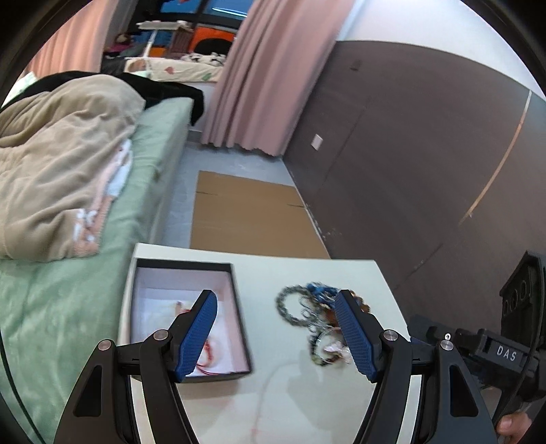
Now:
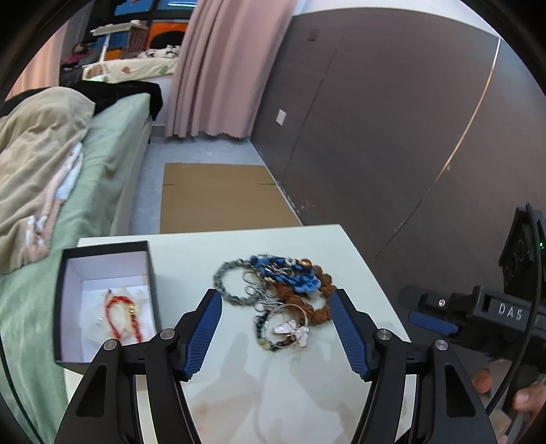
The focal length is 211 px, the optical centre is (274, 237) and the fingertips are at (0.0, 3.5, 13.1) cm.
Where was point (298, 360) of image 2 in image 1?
[342, 374]
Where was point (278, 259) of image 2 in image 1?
[331, 289]
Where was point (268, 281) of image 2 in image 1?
[322, 307]
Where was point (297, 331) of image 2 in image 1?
[342, 350]
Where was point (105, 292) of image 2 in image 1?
[175, 304]
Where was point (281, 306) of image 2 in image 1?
[330, 329]
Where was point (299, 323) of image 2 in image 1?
[343, 343]
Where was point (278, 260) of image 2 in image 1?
[331, 289]
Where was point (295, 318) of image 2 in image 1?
[340, 339]
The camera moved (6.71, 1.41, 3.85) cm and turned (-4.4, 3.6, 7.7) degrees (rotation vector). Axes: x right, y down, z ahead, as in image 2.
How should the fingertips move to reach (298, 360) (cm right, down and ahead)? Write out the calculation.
Match in image 1: (342, 374)
Lens distortion: too large to triangulate
Depth ≈ 20.0 cm
Right of the camera ≈ 2.6 cm
Down from the camera ≈ 13.3 cm
Offset = (right, down, depth) - fingertips = (2.6, 13.3, 20.0) - (0.0, 3.5, 13.1) = (2.6, 9.8, 6.9) cm
Between the fingers? no
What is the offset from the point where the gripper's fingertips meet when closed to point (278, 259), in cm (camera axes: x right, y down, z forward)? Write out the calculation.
Match in image 1: (331, 289)
Lens distortion: too large to triangulate
Depth ≈ 26.3 cm
Right of the camera = (x - centre x) × depth / focal length = (278 - 274) × 26.3 / 211 = 0.5 cm
Down from the camera = (y - centre y) × depth / focal length = (259 - 237) × 26.3 / 211 = 2.7 cm
Offset = (right, down, depth) - fingertips = (0.5, 2.7, 26.3) - (0.0, 3.5, 13.1) = (0.5, -0.8, 13.2) cm
Between the fingers? no
